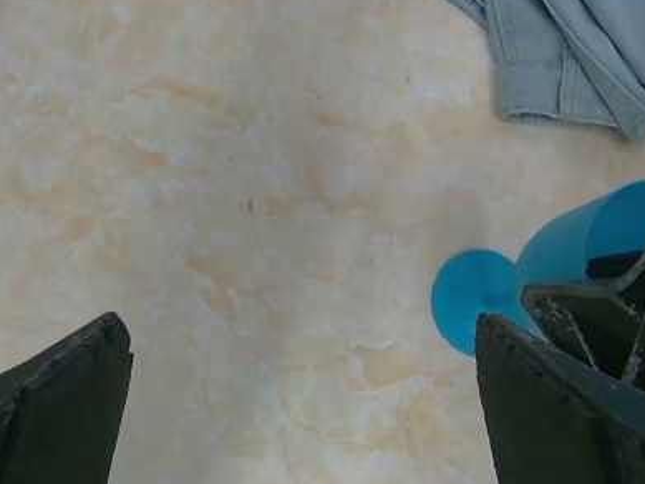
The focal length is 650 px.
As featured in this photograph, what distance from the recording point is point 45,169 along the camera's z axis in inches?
15.76

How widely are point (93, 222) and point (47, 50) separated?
11.9cm

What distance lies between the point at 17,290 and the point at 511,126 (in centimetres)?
35.4

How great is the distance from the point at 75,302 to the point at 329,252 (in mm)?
163

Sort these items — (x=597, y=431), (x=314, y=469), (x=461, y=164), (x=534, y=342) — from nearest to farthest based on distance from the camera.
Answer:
(x=597, y=431) < (x=534, y=342) < (x=314, y=469) < (x=461, y=164)

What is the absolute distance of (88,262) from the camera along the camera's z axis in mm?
396

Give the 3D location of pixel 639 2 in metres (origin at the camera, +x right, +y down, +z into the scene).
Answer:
(0.229, -0.174, 0.476)

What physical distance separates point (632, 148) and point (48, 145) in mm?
419

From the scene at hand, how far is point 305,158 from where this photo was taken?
0.44m

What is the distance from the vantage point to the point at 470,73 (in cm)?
47.9

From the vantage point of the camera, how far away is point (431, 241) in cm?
44.8

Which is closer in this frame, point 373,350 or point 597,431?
point 597,431

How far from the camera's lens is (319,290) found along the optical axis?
0.42 metres

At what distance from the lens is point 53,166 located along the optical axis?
40.2 cm

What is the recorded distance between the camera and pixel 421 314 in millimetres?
437

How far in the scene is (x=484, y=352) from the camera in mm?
142

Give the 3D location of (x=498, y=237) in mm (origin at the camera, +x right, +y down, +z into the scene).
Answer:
(123, -3, 459)

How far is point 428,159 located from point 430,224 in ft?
0.15

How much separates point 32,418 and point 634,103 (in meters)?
0.45

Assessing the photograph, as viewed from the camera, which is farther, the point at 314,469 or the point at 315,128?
the point at 315,128

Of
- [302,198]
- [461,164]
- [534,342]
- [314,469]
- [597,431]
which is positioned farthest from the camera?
[461,164]

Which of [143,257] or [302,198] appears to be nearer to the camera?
[143,257]

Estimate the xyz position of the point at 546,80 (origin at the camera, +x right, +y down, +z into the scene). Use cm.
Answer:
(15.8, -11.4, 46.3)
